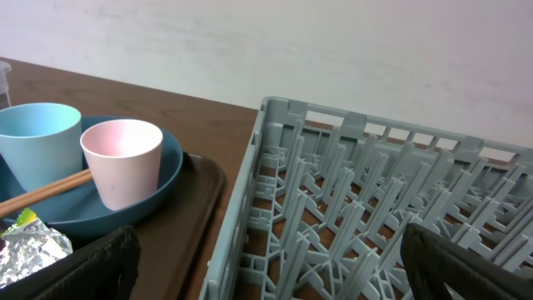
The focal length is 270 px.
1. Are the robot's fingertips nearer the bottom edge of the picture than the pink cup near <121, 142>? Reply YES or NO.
YES
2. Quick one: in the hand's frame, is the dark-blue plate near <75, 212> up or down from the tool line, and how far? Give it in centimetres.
down: 10.8 cm
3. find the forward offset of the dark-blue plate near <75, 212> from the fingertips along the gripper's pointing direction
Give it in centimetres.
15.6 cm
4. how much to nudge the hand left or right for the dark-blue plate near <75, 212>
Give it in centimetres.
left: 20.1 cm
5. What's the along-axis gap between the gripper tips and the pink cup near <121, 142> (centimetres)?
20.5 cm
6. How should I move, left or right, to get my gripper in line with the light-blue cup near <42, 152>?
left
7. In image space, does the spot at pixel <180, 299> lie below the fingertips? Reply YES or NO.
YES
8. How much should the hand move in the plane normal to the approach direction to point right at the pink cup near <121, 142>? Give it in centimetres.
left: 16.2 cm; down: 4.7 cm
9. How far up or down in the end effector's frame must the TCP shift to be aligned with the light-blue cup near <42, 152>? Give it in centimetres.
down: 3.9 cm
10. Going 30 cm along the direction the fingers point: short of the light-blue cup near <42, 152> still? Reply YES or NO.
NO
